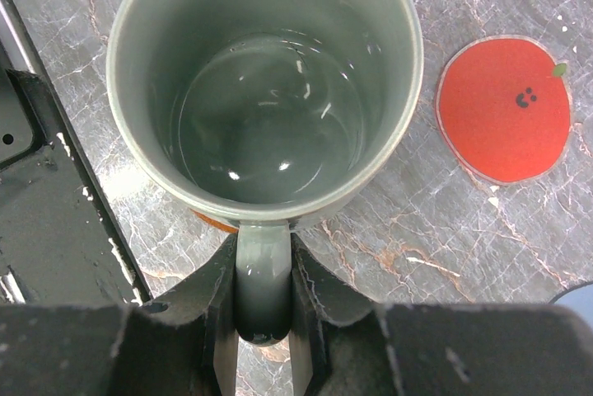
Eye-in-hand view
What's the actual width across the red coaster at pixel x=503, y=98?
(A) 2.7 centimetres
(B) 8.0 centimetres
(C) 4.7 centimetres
B
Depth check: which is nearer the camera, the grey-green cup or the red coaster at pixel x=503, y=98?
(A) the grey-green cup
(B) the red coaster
A
